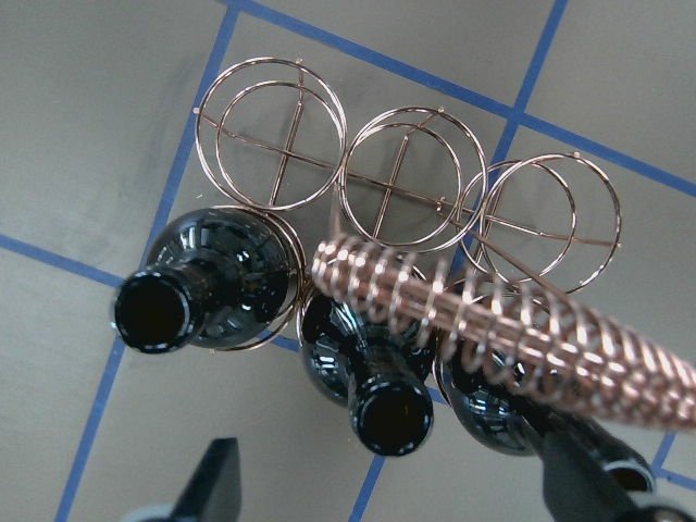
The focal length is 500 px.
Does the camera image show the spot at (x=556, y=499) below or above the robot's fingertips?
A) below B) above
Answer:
A)
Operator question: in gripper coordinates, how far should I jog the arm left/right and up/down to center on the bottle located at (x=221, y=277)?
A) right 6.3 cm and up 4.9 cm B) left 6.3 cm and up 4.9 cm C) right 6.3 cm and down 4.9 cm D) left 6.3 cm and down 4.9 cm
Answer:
B)
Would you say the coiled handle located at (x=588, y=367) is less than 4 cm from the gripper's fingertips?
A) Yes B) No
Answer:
B)
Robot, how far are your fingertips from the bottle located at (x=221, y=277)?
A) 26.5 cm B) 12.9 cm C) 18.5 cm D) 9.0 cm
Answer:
D)
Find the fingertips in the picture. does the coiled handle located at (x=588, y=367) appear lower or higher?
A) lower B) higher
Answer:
B)
